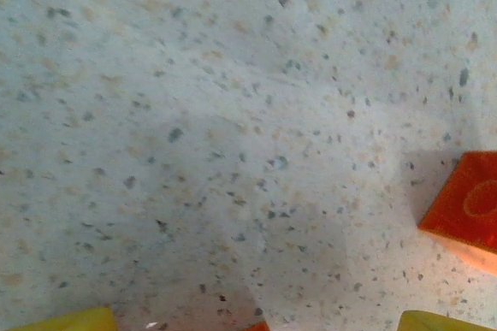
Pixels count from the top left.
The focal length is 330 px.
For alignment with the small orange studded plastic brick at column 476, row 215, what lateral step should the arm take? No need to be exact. 6 centimeters right
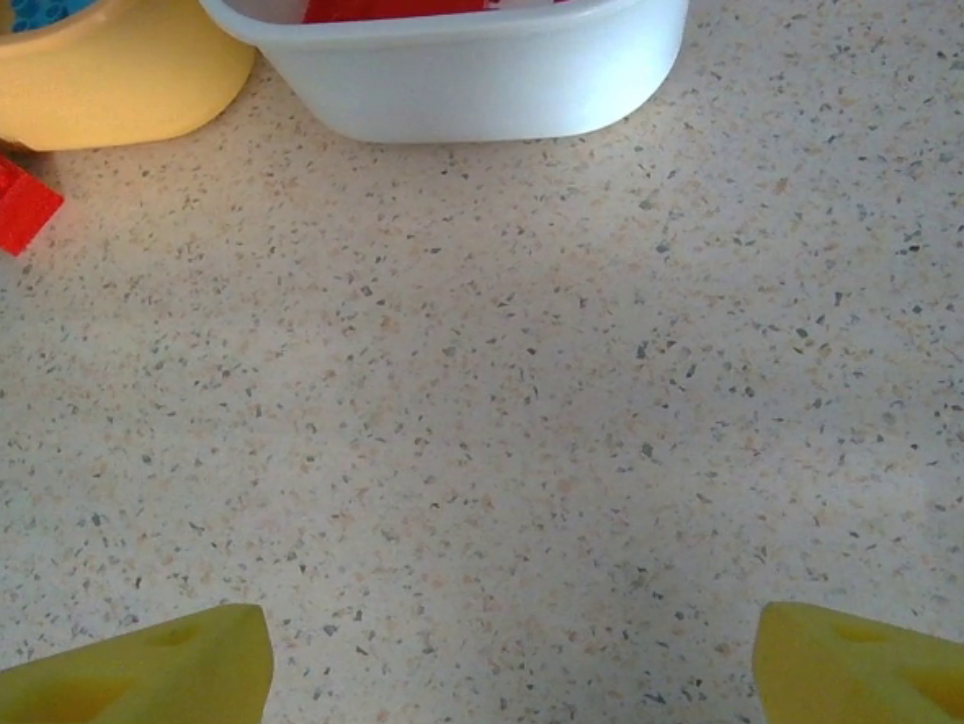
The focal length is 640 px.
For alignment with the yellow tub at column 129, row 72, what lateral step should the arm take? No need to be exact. 13 centimeters left
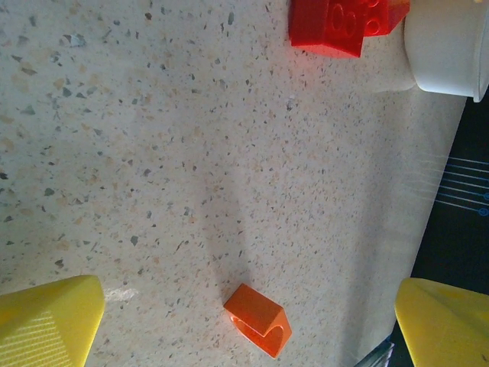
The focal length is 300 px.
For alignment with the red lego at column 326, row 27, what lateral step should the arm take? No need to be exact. 4 centimeters right
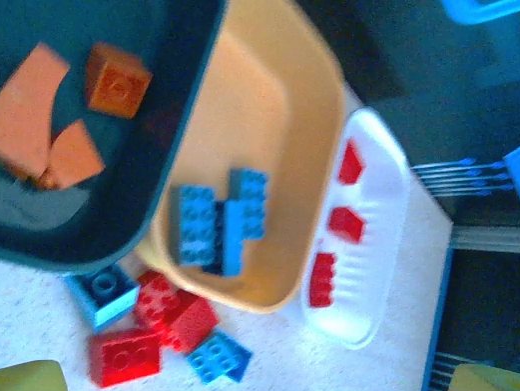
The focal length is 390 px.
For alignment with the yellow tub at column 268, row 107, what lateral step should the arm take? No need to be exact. 1 centimeter right
